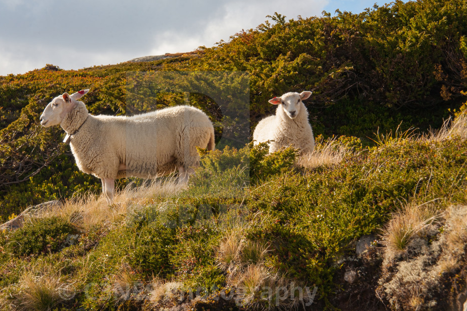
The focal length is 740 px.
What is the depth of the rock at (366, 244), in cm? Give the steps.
Opposite edges: (371, 234), (357, 254)
Real span ≈ 26.1 cm
Span in pixels = √((371 − 357)² + (254 − 234)²) = 24 px
Depth = focal length × real span ÷ span in pixels = 740 × 26.1 ÷ 24 = 804.8 cm
